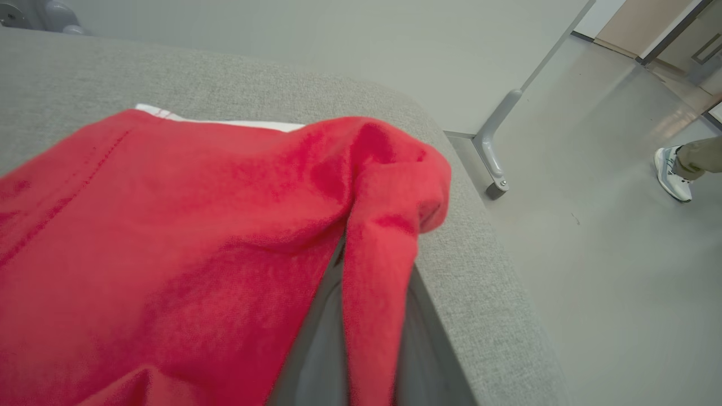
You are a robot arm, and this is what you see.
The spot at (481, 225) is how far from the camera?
Around 21.4cm
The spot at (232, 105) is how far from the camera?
Around 20.3cm
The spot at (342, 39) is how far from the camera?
Around 54.0cm
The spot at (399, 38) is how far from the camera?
Around 55.8cm
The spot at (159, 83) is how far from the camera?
Around 19.4cm
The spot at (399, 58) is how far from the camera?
Around 59.4cm
